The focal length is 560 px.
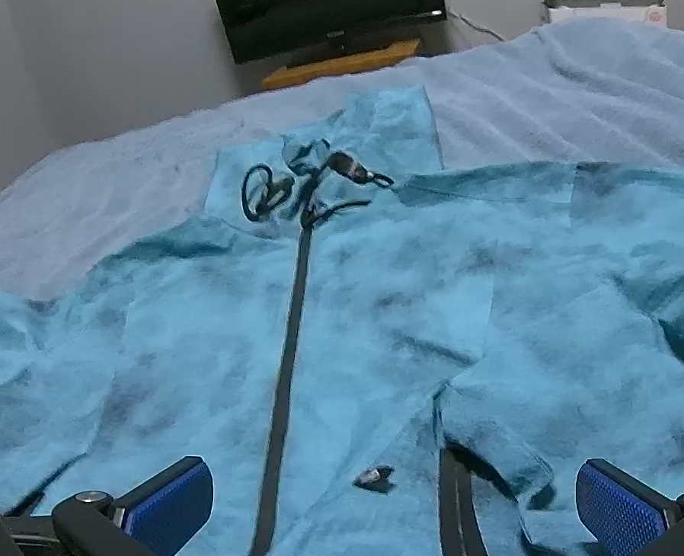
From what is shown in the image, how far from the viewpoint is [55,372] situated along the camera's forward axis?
0.485 m

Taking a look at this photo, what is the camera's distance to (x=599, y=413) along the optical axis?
0.301 metres

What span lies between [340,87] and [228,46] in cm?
119.5

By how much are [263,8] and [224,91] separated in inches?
16.69

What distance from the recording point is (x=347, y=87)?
1.050m

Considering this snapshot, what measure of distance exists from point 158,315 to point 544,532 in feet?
1.436

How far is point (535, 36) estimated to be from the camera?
3.405 ft

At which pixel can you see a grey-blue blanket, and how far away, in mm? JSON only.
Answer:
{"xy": [620, 102], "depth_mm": 669}

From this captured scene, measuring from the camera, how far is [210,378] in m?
0.467

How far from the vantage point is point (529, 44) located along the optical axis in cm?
101.2

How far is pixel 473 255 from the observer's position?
0.502 meters

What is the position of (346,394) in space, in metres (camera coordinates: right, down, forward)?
(0.003, 0.086, 0.412)

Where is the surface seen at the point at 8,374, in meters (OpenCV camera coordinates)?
(-0.321, 0.084, 0.468)

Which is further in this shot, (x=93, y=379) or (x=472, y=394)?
(x=93, y=379)

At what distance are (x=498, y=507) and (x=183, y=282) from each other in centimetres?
43.2

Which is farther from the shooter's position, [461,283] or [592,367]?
[461,283]

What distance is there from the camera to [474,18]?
6.016 feet

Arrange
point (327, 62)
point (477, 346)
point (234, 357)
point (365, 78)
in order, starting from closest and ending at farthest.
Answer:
point (477, 346) < point (234, 357) < point (365, 78) < point (327, 62)
